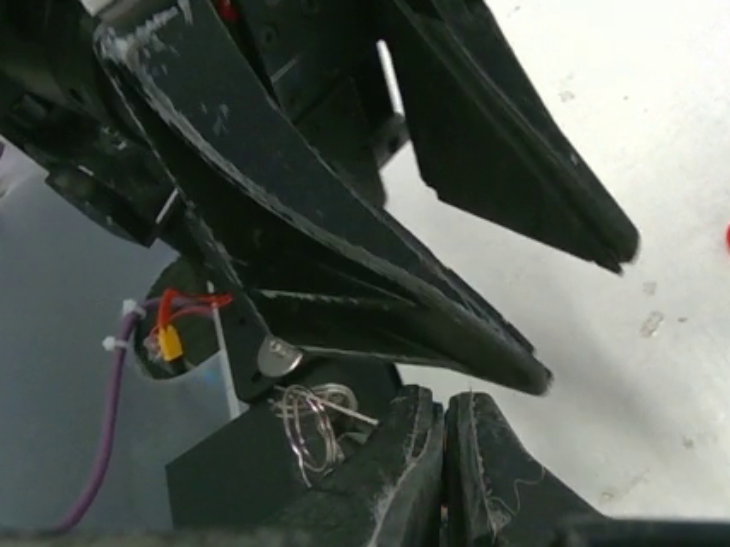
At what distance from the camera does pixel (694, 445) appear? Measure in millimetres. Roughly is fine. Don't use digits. two hundred fifty-three millimetres
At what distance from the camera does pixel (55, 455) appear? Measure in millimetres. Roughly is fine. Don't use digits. four hundred sixty millimetres
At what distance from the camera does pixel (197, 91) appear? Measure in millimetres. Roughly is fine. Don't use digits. one hundred fifty-five millimetres
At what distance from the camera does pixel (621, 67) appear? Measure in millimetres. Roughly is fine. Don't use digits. three hundred sixty-six millimetres
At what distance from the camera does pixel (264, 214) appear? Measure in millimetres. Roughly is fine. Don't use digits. one hundred eighty-three millimetres
